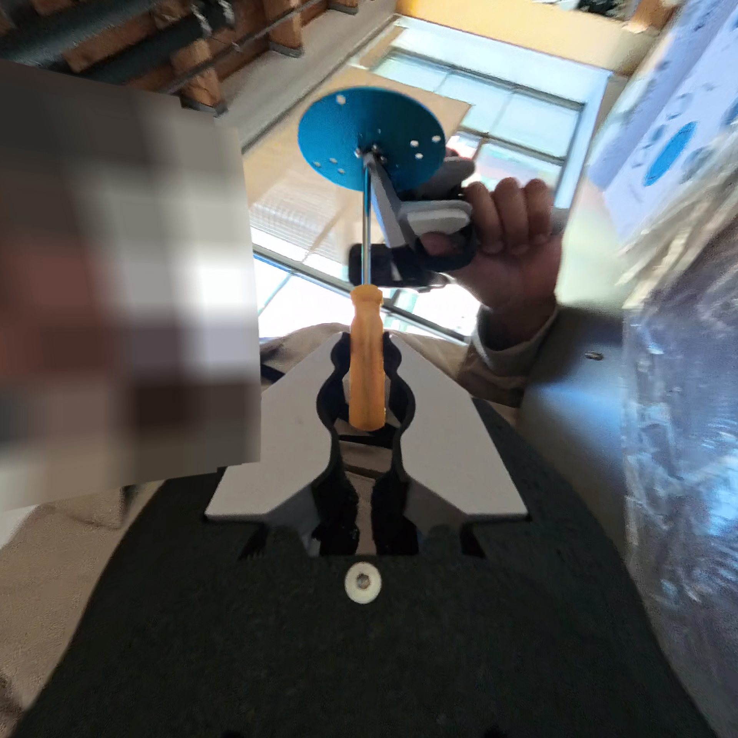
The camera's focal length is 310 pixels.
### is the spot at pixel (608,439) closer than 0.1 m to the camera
No.

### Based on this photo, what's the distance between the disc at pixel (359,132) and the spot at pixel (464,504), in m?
0.176 m or so.

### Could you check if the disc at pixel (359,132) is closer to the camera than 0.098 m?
No.

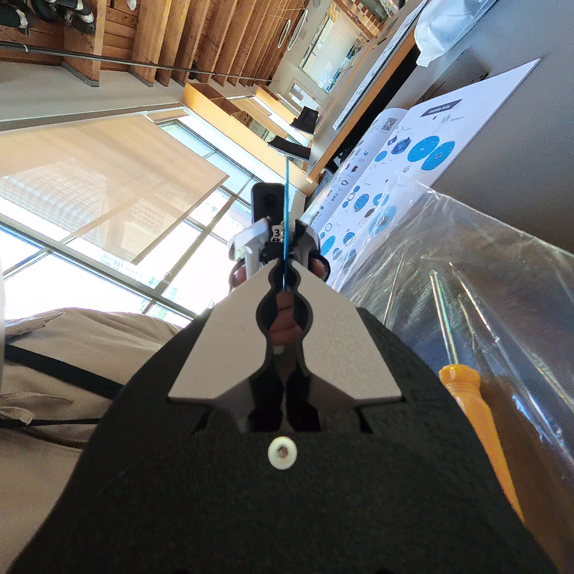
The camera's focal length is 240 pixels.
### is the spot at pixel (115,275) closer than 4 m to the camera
Yes.

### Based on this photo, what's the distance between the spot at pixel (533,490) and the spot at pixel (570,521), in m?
0.010 m or so.

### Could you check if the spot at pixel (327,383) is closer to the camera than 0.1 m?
Yes.

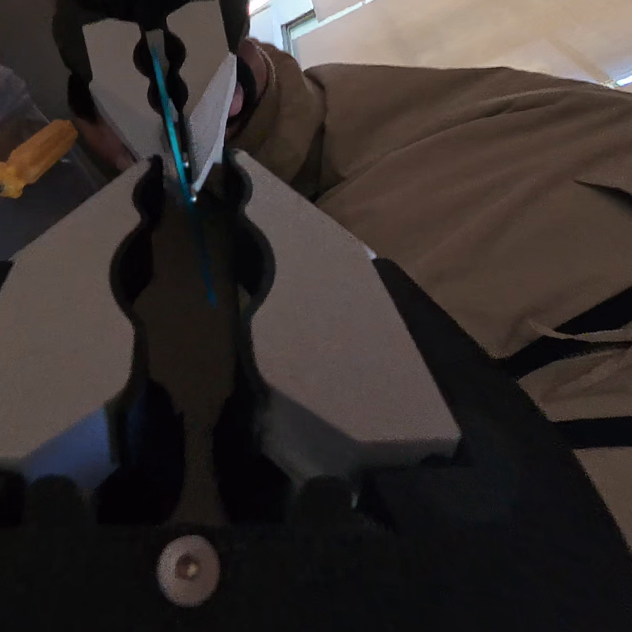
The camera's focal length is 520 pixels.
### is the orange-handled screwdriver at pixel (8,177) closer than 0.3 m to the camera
Yes.

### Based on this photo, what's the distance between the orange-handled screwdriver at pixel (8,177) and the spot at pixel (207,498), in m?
0.212 m or so.

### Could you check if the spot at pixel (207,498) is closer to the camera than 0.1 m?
No.

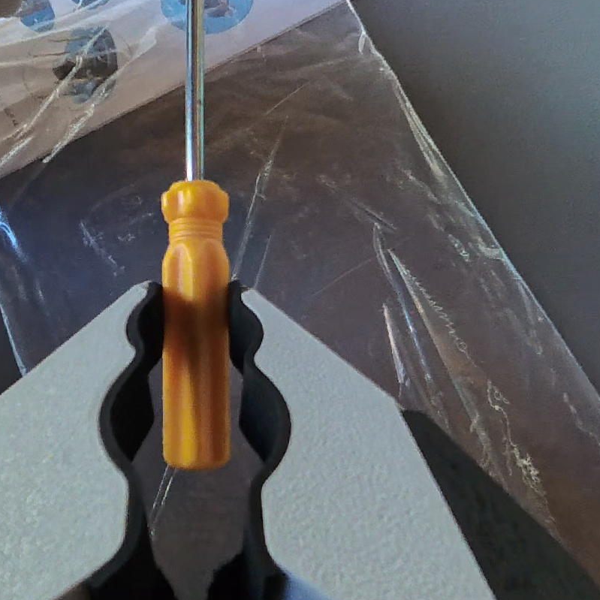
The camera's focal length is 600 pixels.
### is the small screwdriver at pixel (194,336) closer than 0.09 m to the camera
No.

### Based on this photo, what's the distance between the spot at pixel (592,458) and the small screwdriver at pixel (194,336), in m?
0.140 m or so.

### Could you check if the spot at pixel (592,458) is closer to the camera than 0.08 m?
No.

